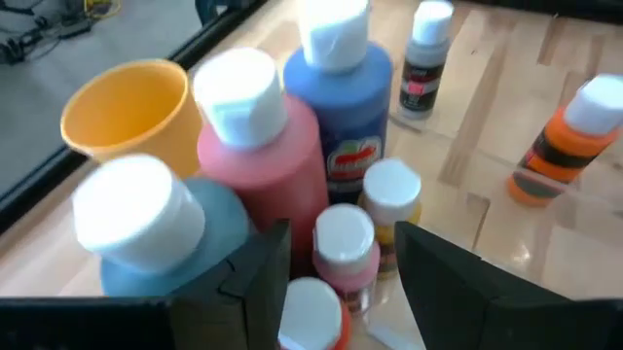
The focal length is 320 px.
For this image, is the camera closer to point x=107, y=55 or not, when compared with point x=222, y=184? True or false?

false

For this image, is the camera closer to point x=173, y=248 or not, when compared with point x=478, y=247? True or false?

true

For this image, is the camera closer to point x=63, y=116 or not, when compared with point x=522, y=225? True or false?

true

Give an estimate of the distance between point x=478, y=247 and point x=222, y=184. (in m) Digits only.

0.197

